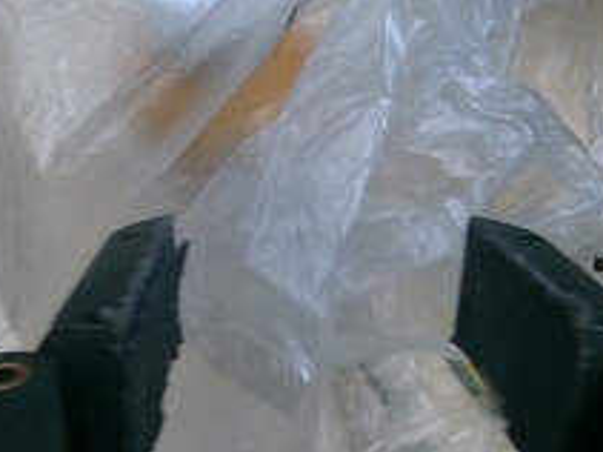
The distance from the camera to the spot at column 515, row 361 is 3 inches.
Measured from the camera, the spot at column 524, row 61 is 13 inches away.
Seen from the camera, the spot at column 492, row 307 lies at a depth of 4 inches.
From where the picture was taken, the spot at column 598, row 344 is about 3 inches away.
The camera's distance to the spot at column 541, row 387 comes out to 3 inches.
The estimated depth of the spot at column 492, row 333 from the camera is 4 inches.
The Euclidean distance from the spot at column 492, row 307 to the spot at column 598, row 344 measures 1 inch.
